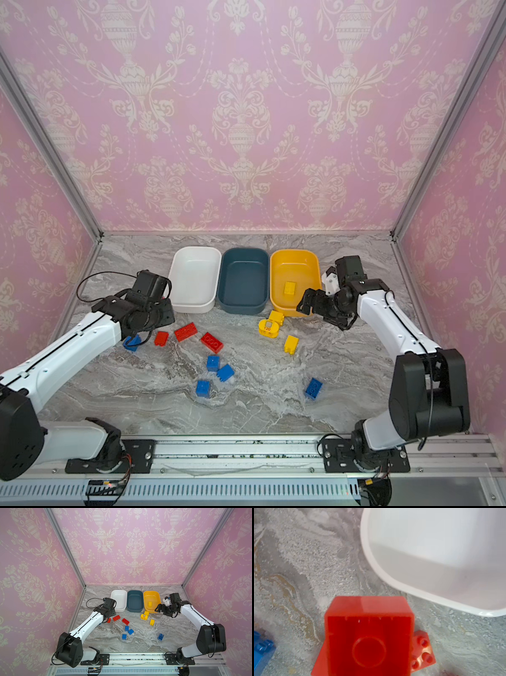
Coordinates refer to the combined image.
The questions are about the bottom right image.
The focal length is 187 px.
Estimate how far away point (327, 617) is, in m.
0.068
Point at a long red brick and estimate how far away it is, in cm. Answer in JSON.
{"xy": [368, 652], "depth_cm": 7.2}
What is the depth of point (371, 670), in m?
0.073
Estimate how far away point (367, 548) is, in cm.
15.1
